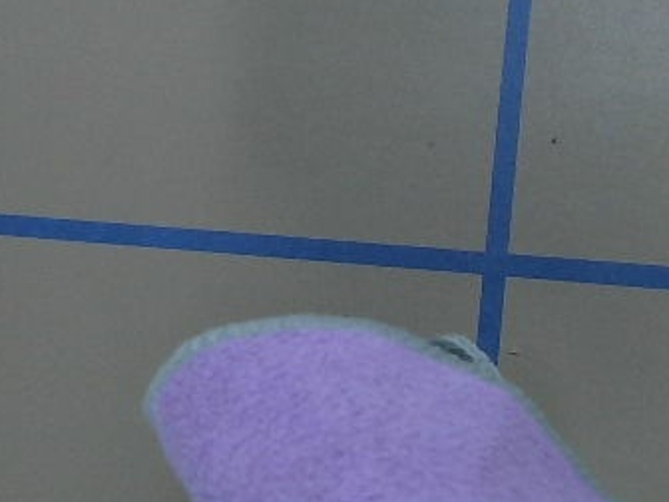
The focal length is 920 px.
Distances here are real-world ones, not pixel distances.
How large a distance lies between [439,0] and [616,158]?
107 millimetres

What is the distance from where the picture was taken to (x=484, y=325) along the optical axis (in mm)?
395

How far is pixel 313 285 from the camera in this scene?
41.1cm

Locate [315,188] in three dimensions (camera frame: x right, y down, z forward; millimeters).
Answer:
(-8, -28, 416)

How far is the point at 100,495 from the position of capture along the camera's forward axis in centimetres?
41.6

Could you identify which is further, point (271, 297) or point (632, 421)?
point (271, 297)

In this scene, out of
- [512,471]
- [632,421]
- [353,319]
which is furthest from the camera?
[353,319]

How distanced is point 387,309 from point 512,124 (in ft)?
0.325

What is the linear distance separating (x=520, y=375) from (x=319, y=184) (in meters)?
0.123

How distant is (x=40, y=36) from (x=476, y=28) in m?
0.205

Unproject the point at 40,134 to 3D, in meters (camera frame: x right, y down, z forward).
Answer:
(-0.136, -0.054, 0.443)

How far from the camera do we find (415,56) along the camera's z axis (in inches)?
16.36

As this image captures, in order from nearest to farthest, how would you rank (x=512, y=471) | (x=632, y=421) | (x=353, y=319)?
1. (x=512, y=471)
2. (x=632, y=421)
3. (x=353, y=319)

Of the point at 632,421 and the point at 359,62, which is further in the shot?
the point at 359,62

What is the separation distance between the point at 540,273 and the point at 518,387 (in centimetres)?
5.0

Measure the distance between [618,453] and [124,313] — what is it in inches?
8.90

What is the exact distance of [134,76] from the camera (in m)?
0.438

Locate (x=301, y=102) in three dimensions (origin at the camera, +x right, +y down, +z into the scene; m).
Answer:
(-0.015, -0.067, 0.422)

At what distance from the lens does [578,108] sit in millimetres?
400

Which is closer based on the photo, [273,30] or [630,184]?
[630,184]

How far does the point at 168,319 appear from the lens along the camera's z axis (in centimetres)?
42.1

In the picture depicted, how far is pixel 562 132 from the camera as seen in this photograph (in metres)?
0.400

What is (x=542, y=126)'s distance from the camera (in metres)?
0.402
